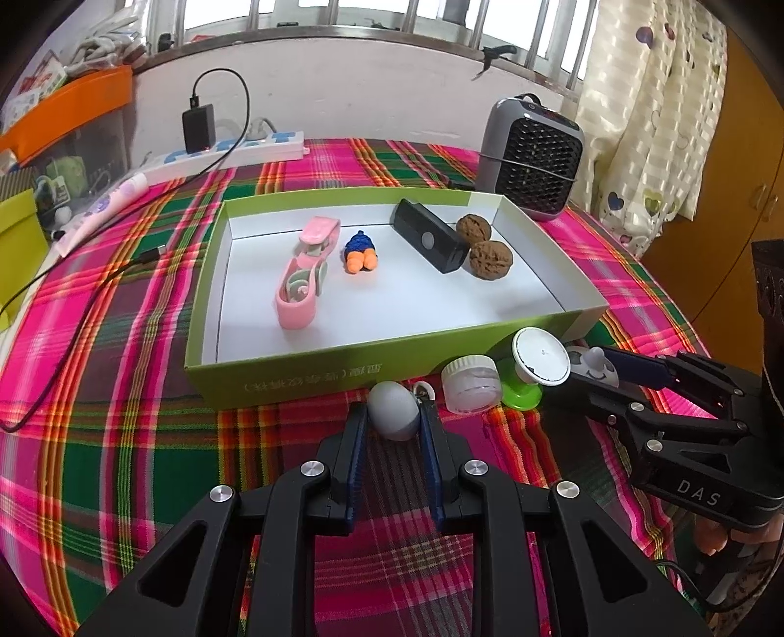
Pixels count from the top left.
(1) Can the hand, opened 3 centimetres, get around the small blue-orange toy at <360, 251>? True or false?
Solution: true
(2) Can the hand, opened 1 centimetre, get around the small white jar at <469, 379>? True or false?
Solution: false
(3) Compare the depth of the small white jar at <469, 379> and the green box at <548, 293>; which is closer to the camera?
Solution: the small white jar
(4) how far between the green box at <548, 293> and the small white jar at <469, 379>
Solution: about 5.4 inches
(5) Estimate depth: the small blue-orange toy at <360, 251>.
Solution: about 7.5 inches
